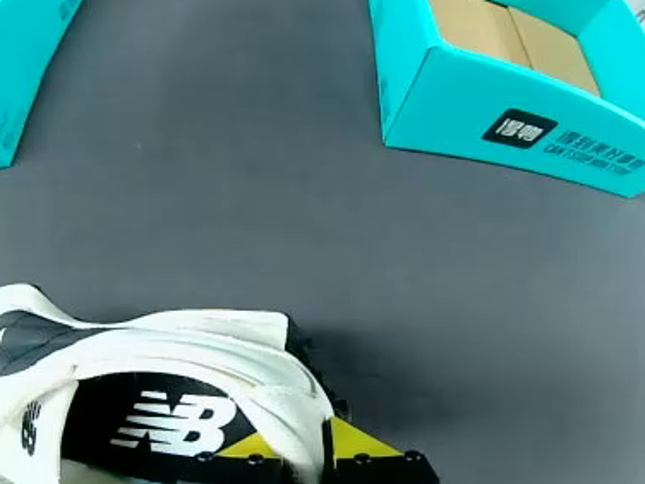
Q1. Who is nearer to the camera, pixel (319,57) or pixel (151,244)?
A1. pixel (151,244)

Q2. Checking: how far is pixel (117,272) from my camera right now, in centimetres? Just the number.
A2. 28.5

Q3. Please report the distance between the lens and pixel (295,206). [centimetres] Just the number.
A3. 31.2

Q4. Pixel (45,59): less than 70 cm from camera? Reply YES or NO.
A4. YES

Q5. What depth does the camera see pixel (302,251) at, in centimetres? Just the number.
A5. 30.3

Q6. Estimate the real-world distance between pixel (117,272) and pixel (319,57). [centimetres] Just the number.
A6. 29.6

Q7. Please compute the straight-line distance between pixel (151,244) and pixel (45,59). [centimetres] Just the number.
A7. 33.1

